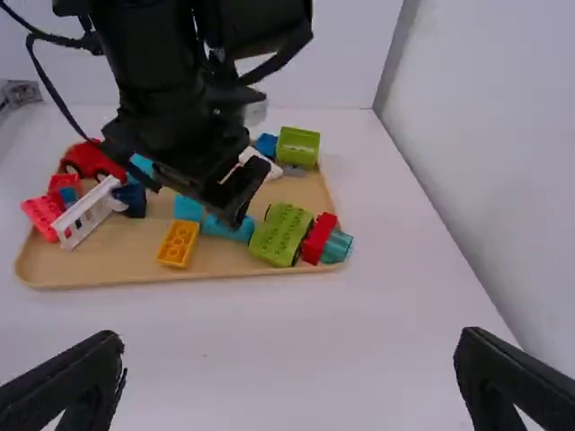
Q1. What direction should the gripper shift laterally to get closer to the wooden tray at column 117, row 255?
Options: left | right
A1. left

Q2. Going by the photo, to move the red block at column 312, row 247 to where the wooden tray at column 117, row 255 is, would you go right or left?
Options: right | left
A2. left

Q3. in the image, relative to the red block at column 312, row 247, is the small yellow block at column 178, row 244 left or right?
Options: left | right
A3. left

